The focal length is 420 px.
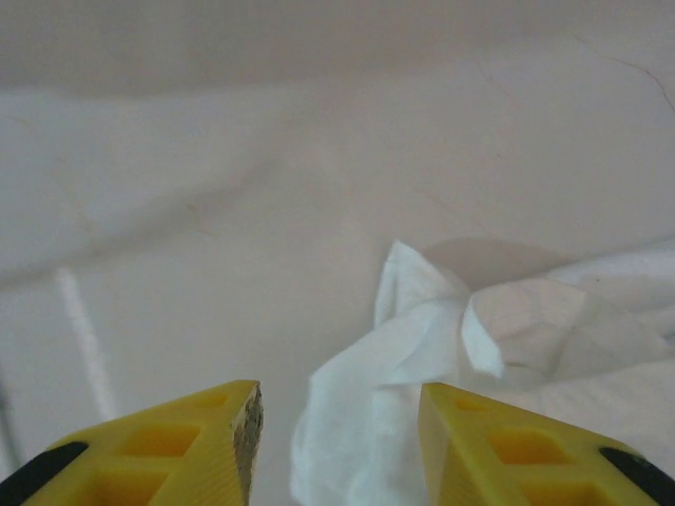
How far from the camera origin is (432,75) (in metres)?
0.248

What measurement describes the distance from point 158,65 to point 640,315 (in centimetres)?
28.5

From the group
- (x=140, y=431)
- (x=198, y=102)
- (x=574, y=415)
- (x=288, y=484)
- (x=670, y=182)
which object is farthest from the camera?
(x=670, y=182)

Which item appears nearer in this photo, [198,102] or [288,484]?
[288,484]

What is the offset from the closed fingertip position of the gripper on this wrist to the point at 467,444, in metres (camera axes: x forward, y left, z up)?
(-0.029, -0.020, 0.003)

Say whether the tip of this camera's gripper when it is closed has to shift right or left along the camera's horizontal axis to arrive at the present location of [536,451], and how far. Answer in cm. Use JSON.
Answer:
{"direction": "right", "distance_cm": 3.3}

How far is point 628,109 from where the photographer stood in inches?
10.32

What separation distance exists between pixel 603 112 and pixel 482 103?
82 millimetres

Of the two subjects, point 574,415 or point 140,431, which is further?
point 574,415

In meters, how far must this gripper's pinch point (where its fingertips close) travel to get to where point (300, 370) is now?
0.113

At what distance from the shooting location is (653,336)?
179 millimetres

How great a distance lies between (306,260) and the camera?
21.4 cm

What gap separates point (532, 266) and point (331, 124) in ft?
0.450

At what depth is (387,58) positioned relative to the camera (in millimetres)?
246

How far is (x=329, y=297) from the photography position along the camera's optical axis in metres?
0.212

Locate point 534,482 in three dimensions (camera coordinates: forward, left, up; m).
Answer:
(0.058, -0.028, -0.033)

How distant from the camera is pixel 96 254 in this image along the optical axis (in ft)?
0.661

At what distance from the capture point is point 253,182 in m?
0.219

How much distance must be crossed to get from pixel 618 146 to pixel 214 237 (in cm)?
24.9

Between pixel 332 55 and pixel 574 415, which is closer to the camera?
pixel 574 415

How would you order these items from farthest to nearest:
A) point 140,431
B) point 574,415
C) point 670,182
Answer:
point 670,182, point 574,415, point 140,431

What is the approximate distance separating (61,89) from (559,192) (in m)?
0.282

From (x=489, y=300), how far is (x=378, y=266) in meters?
0.058

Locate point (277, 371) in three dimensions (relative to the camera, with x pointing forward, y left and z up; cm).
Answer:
(20.1, 2.8, -5.8)

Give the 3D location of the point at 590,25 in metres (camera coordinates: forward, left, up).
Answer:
(0.272, -0.169, 0.151)

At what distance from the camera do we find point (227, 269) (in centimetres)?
20.8

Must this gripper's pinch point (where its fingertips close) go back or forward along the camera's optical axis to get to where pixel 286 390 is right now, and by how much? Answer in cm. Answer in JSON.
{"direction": "forward", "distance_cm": 10.6}
